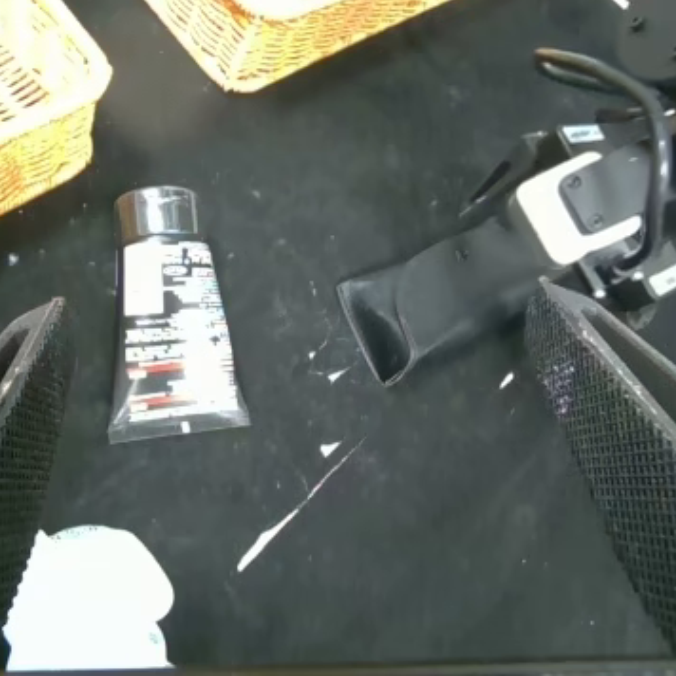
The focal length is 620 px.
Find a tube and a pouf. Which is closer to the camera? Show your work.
Tube: at (171, 344), depth ≈ 31.6 cm
Pouf: at (82, 591), depth ≈ 21.0 cm
Depths: 21.0 < 31.6
Closer to the camera: pouf
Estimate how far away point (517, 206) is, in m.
0.287
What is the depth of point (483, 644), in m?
0.330
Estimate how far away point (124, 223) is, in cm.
32.2
